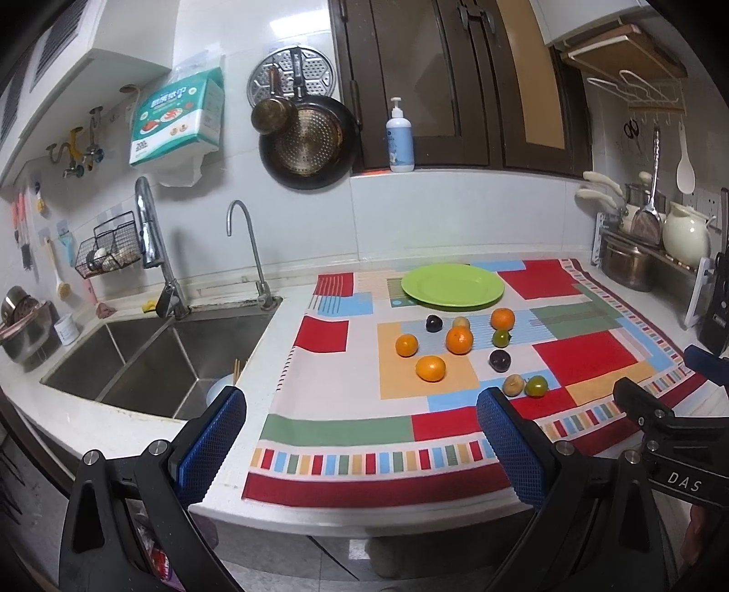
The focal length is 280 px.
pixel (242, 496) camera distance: 0.210 m
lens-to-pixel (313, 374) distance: 0.379 m
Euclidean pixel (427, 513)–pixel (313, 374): 0.242 m
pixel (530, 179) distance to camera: 0.564 m
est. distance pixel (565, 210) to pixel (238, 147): 0.875 m
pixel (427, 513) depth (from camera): 0.190 m
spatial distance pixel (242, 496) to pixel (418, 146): 0.759 m
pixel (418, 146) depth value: 0.608 m
